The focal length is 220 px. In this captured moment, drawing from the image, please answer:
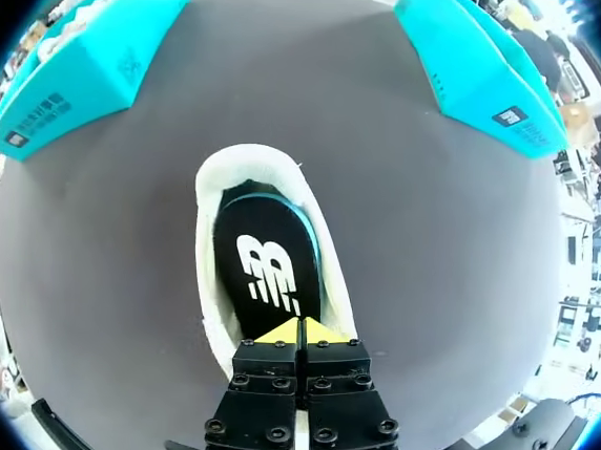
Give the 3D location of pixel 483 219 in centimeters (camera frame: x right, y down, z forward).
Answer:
(26.1, -1.2, 23.6)

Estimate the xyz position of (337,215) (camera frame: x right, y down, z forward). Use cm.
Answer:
(3.5, -0.9, 20.5)

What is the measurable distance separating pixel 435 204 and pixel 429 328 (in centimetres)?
14.9

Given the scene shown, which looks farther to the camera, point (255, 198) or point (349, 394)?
point (255, 198)

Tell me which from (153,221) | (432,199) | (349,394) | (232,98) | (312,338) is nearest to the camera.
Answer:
(349,394)

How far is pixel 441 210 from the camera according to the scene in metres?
0.224

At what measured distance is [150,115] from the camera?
0.615ft

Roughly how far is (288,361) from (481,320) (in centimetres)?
33.0

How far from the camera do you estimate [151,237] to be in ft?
0.588

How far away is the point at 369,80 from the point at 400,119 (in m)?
0.065

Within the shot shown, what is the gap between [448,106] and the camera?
22.5 centimetres

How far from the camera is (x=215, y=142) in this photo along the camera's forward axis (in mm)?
196

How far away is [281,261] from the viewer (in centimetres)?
11.1

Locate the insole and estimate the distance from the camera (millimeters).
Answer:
(265, 264), 114 millimeters

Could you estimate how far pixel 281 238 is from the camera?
0.344ft

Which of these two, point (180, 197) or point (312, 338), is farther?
point (180, 197)

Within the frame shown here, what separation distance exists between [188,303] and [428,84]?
42.0cm

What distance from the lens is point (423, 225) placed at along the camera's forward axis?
0.717 feet
